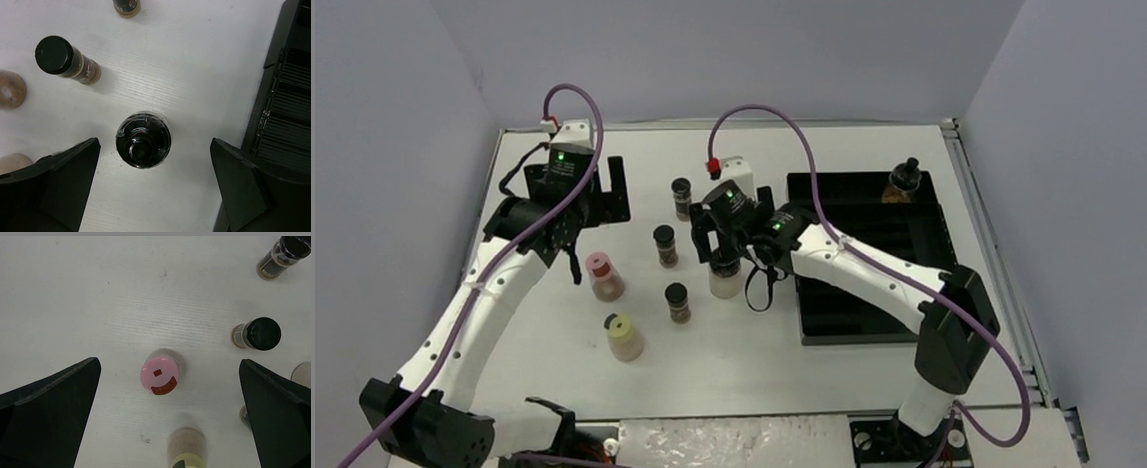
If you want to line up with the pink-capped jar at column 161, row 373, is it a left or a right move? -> left
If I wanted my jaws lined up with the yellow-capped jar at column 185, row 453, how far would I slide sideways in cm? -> right: 1.4 cm
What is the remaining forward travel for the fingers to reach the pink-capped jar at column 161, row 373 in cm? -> approx. 6.3 cm
